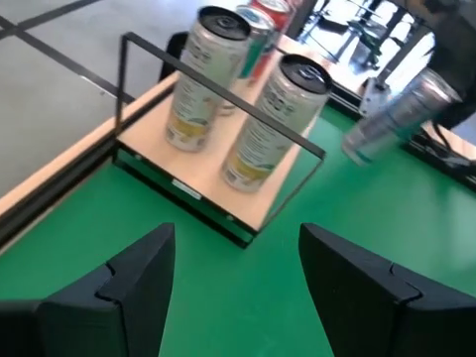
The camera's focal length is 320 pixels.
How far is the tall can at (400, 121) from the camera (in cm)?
40.4
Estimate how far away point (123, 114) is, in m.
0.462
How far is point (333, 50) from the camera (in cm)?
286.3
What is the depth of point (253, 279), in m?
0.384
